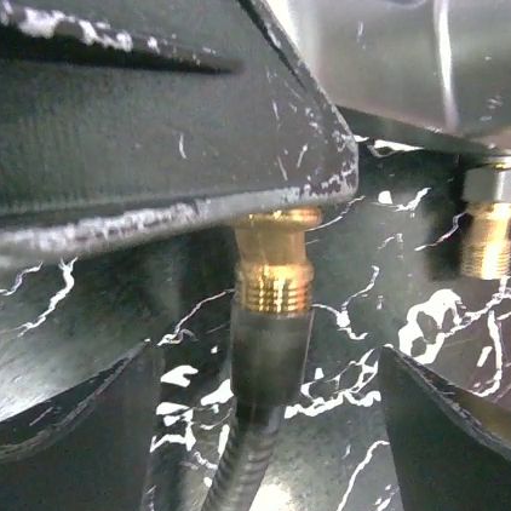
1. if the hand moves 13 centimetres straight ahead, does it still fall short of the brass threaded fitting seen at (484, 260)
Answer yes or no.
No
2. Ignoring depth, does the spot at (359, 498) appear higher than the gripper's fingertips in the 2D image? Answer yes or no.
No.
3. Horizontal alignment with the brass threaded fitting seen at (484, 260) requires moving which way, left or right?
Confirmed: right.
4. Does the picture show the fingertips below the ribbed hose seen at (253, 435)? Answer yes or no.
No.
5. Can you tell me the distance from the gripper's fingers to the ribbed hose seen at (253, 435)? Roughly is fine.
Close to 3 centimetres.
